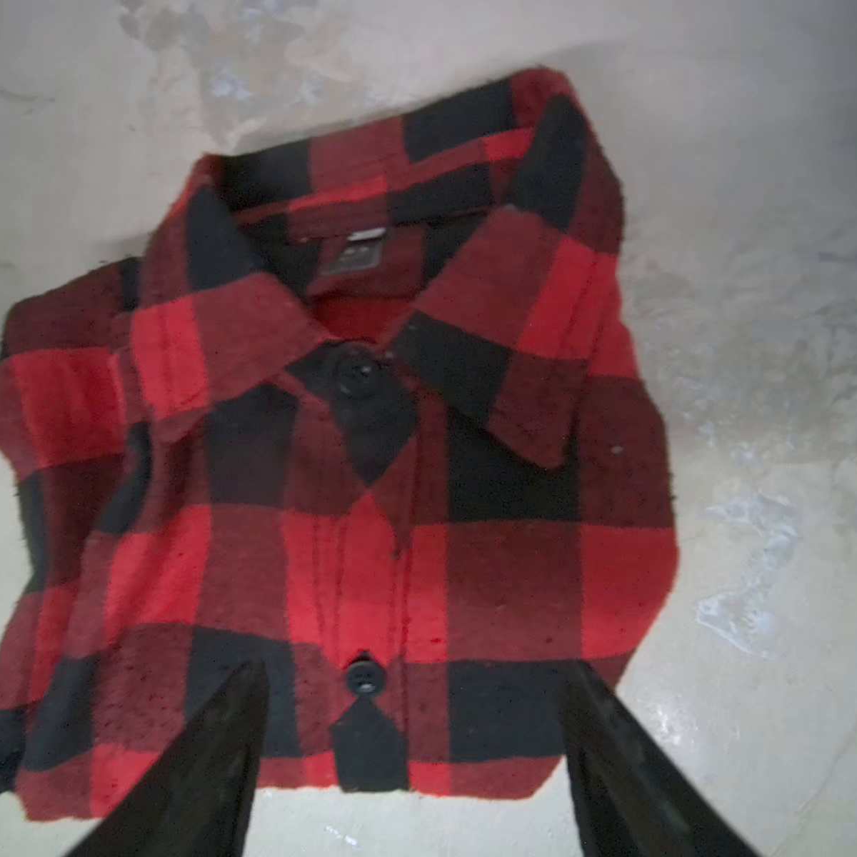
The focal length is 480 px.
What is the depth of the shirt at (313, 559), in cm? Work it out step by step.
True size: about 21.6 cm
Opposite edges: (295, 142), (324, 786)
Size in the image = sqrt((324 - 295)^2 + (786 - 142)^2) = 645 px
Depth = focal length * true size / size in the image = 480 * 21.6 / 645 = 16.1 cm
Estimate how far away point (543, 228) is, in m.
0.14
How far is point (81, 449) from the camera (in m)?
0.18
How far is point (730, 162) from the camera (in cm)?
18.6
